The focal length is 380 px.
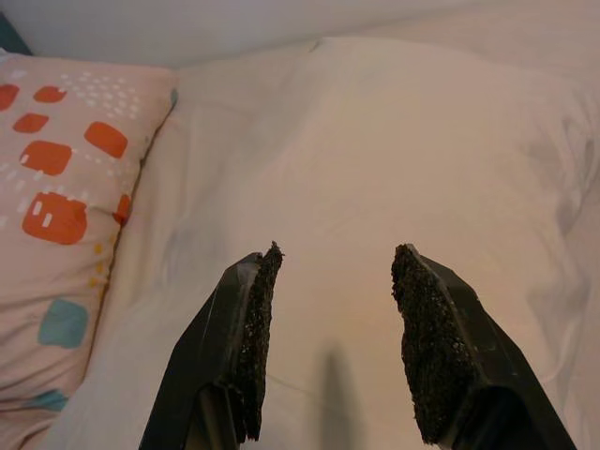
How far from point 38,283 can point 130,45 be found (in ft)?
2.183

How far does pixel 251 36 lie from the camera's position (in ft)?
2.834

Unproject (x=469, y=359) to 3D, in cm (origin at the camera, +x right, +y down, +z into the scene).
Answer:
(3.1, 2.5, 6.9)

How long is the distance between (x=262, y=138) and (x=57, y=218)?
0.940ft

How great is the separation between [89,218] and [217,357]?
1.578 feet

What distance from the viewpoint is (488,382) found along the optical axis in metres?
0.065

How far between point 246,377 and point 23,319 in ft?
1.392

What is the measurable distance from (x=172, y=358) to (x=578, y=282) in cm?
26.9

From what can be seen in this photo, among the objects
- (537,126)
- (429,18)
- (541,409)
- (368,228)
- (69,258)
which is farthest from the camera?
(429,18)

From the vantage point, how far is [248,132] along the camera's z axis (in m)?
0.385

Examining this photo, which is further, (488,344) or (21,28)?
(21,28)

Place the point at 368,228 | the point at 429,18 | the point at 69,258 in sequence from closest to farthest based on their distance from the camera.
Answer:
the point at 368,228
the point at 69,258
the point at 429,18

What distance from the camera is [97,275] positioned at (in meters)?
0.464

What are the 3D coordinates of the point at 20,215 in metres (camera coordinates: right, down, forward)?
(-0.320, -0.007, 0.434)

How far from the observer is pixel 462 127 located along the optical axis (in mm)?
304

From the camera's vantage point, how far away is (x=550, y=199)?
0.268m

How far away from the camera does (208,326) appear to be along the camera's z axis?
7.6 cm

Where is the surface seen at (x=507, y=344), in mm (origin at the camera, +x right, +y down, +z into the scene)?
(40, 24, 73)

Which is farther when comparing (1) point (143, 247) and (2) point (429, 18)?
(2) point (429, 18)

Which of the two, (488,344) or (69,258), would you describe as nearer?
(488,344)

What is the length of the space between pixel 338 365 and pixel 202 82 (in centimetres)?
76.3

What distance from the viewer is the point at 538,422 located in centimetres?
6.1

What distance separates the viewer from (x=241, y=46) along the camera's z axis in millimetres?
877
